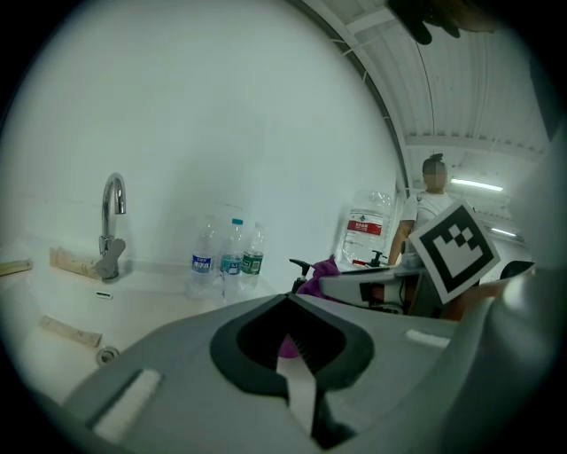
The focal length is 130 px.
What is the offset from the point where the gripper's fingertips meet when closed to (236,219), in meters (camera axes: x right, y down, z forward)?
(-0.146, -0.075, 0.261)

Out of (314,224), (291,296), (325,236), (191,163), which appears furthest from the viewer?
(325,236)

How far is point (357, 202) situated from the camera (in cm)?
74.3

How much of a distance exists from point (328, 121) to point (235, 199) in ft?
2.27

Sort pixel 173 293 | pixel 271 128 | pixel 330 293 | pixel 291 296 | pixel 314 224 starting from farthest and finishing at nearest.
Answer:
pixel 314 224 > pixel 271 128 > pixel 173 293 > pixel 330 293 > pixel 291 296

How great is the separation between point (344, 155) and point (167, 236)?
982mm

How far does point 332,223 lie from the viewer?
2.596 feet

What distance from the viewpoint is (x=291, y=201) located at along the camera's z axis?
0.57m

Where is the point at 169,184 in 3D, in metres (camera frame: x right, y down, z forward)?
(-0.326, -0.119, 0.300)

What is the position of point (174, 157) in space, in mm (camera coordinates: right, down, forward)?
(-315, -199, 290)

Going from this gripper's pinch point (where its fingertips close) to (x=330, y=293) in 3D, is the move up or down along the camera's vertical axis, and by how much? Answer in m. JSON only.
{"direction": "down", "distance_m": 0.029}

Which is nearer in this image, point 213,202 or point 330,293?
point 330,293

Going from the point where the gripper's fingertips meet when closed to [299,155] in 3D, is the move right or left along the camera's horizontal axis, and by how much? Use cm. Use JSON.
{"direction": "right", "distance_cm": 5.9}

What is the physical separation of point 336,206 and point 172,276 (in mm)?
847

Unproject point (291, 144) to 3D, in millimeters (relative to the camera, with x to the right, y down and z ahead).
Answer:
(30, -357, 519)

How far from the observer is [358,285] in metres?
0.12

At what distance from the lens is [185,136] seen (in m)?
0.29

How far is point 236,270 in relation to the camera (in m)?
0.36

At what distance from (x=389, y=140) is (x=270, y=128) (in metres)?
2.06

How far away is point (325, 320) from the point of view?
0.07 meters

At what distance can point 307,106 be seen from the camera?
52.9 centimetres

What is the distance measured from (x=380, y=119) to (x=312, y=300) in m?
2.12

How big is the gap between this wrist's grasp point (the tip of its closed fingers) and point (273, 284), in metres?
0.52

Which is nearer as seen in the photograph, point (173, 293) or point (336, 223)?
point (173, 293)

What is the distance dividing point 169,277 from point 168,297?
0.243 ft

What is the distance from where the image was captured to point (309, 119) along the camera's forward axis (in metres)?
0.55

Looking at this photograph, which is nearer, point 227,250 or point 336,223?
point 227,250
